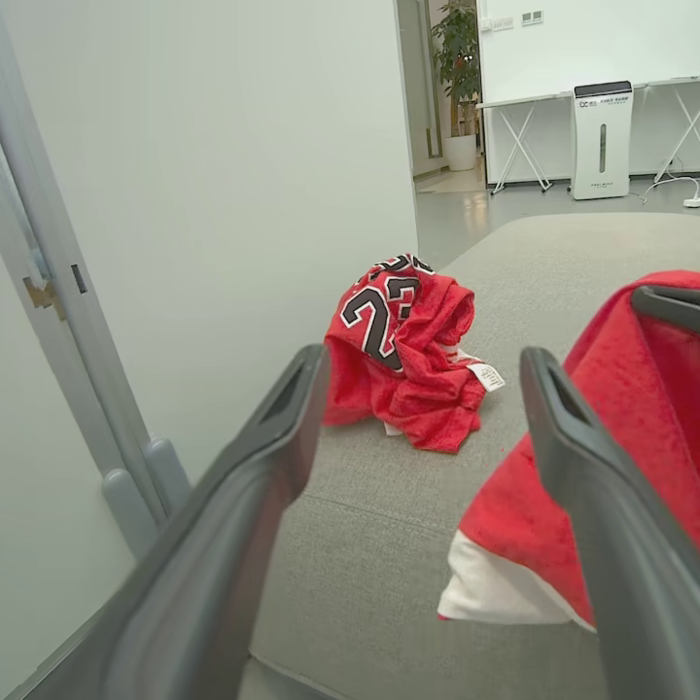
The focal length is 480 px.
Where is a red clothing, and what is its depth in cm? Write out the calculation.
Location: (403, 314)
Endpoints: (393, 426), (425, 265)
Apparent size = √((425 - 393)² + (426 - 265)²) = 164 px
Actual size ≈ 14.0 cm
Distance from the camera = focal length · actual size / apparent size = 480 · 14.0 / 164 = 41.0 cm
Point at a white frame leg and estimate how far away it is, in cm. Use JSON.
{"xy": [693, 120], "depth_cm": 321.2}
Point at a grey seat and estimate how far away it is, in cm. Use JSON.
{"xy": [352, 635], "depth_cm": 38.0}
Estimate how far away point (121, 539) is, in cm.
62.3
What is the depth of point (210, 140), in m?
0.72
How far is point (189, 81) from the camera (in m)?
0.67
